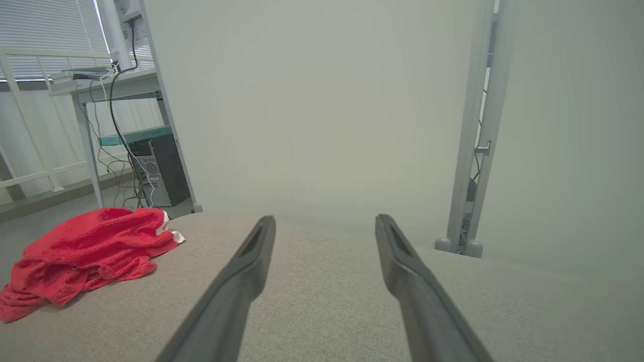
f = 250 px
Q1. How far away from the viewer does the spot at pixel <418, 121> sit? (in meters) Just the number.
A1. 0.594

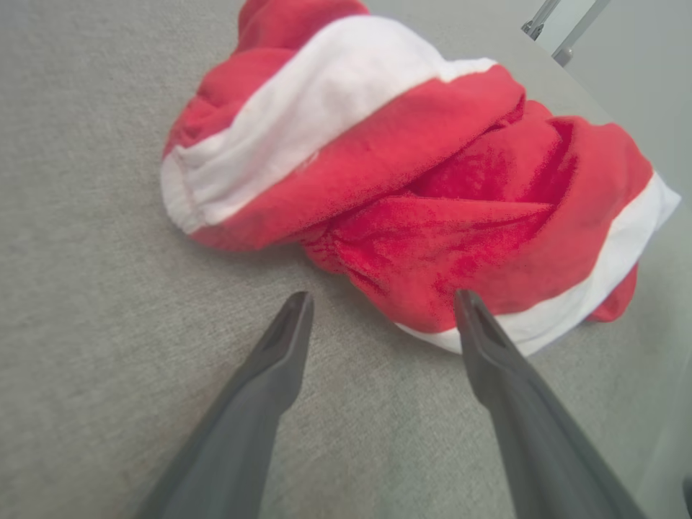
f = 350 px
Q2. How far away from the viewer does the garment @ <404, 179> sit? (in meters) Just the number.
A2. 0.105

